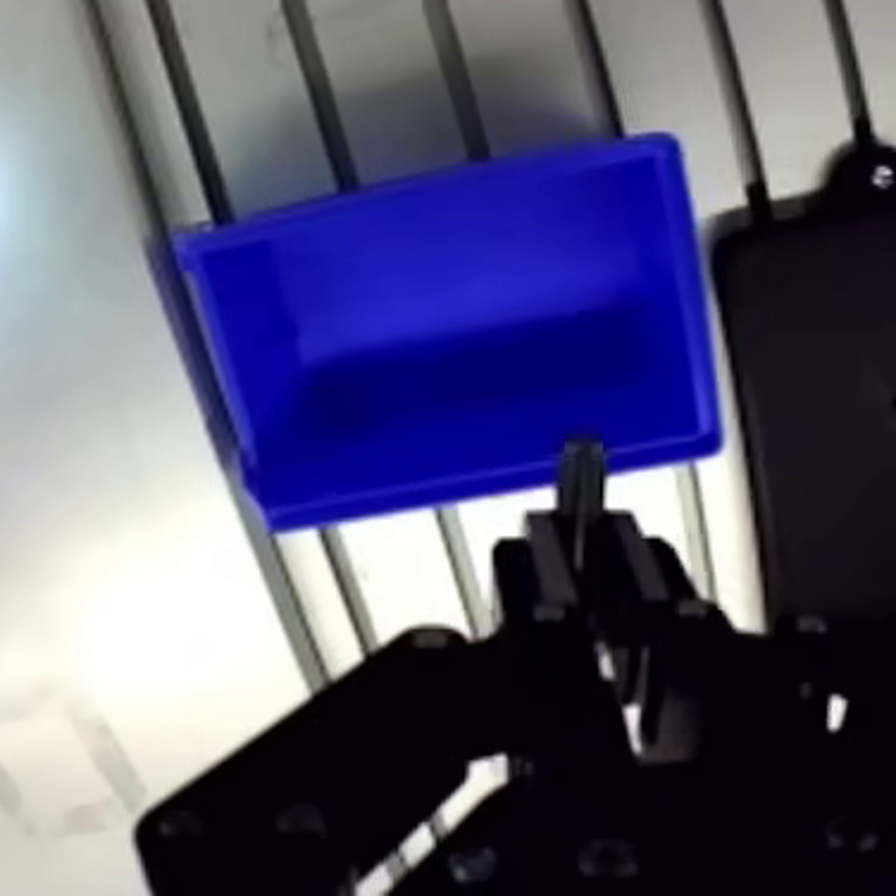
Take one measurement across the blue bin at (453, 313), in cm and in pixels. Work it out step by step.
Real size ~ 10.2 cm
Edge pixels: (423, 178), (480, 494)
Size in pixels = sqrt((480 - 423)**2 + (494 - 178)**2) = 321 px
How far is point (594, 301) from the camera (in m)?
0.34
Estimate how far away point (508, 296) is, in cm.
33.9
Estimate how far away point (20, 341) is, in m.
0.35
